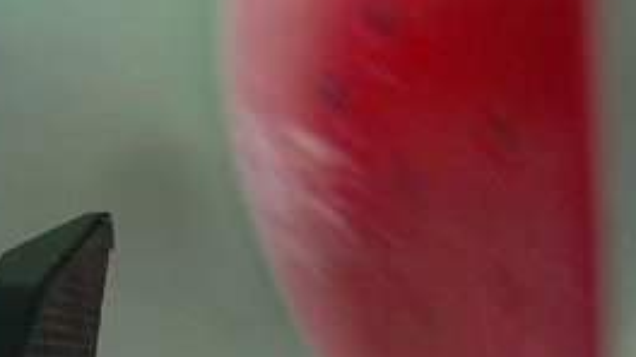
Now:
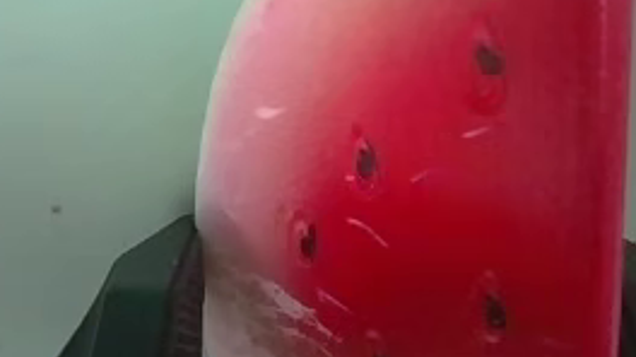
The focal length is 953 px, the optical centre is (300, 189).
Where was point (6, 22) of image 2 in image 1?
out of view
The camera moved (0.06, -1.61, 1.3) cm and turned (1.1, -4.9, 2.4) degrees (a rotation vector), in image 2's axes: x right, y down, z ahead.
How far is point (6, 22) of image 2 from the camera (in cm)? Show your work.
Same point in image 1: out of view, so can't triangulate
Estimated depth ≈ 12.3 cm
